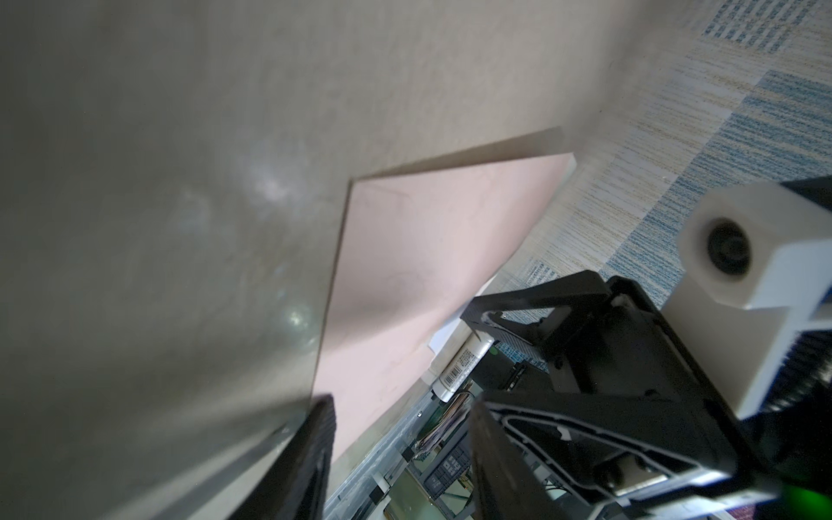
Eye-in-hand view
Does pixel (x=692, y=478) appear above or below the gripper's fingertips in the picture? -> below
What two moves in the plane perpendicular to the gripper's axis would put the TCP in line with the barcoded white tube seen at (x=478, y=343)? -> right: 10.9 centimeters, down: 18.9 centimeters
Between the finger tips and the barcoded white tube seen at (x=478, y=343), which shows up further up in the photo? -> the barcoded white tube seen at (x=478, y=343)
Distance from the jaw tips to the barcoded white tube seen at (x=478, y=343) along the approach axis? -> ~23.3 centimeters
